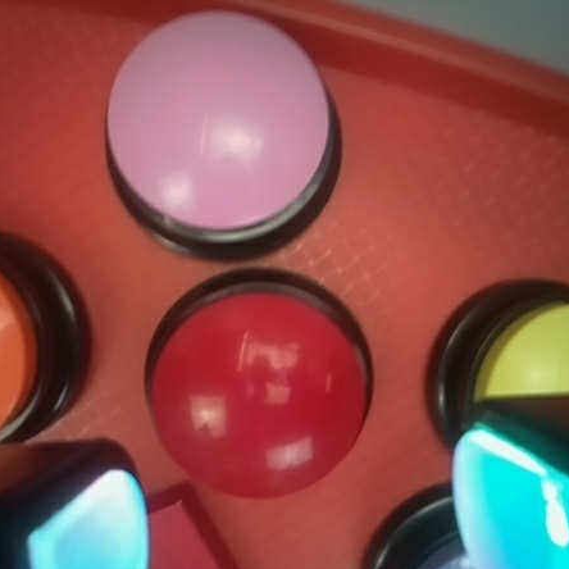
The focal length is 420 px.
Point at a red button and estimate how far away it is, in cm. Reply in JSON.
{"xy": [258, 378], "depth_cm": 13.2}
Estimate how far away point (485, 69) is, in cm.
15.6
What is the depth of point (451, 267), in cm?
17.3
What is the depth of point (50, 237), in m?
0.161
